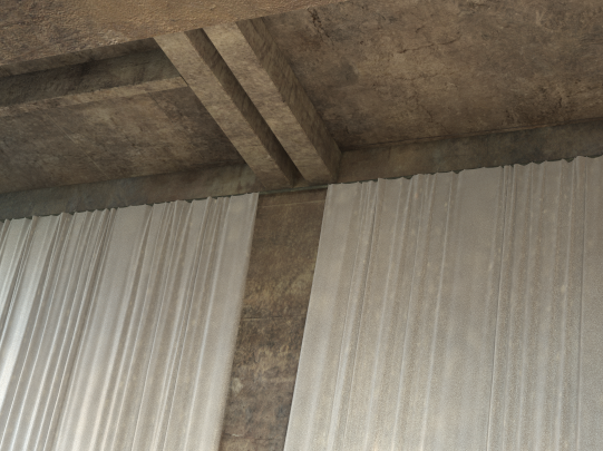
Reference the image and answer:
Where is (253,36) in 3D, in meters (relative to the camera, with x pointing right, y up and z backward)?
(-0.57, 2.24, -12.06)

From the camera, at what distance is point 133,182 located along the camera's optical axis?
15793mm

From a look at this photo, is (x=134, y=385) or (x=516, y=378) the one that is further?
(x=134, y=385)

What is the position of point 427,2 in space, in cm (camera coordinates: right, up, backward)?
(146, 255, -1166)

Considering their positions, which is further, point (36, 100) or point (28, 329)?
point (28, 329)

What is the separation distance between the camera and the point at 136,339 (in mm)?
13790

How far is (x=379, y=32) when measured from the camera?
1220 centimetres

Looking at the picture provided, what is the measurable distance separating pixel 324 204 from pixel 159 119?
2.69m

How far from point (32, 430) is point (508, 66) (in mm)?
8101

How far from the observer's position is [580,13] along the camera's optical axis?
11432mm

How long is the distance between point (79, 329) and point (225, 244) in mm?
2506

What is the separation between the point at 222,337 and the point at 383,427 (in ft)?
9.10

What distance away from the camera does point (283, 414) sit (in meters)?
12.4

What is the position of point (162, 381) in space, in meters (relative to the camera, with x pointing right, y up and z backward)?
(-1.91, -2.14, -13.31)

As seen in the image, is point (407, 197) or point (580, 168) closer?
point (580, 168)

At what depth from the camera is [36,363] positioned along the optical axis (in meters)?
14.3

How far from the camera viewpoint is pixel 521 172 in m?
12.8

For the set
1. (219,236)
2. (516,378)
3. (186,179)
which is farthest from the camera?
(186,179)

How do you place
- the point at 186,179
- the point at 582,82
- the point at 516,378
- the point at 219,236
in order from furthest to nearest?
the point at 186,179
the point at 219,236
the point at 582,82
the point at 516,378

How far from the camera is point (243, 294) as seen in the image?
1359cm

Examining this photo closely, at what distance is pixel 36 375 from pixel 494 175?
23.3ft

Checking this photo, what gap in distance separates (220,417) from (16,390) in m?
3.45

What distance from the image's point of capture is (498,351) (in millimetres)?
11489
